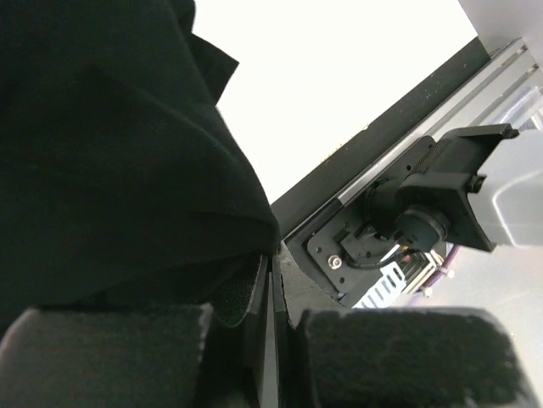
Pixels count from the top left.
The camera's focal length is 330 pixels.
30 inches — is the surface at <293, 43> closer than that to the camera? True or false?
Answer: true
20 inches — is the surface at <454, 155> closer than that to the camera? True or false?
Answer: true
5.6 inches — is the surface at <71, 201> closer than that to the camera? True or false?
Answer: false
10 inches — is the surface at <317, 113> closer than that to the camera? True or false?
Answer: false
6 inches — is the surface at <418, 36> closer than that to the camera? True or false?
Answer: false
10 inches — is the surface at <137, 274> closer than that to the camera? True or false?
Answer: true
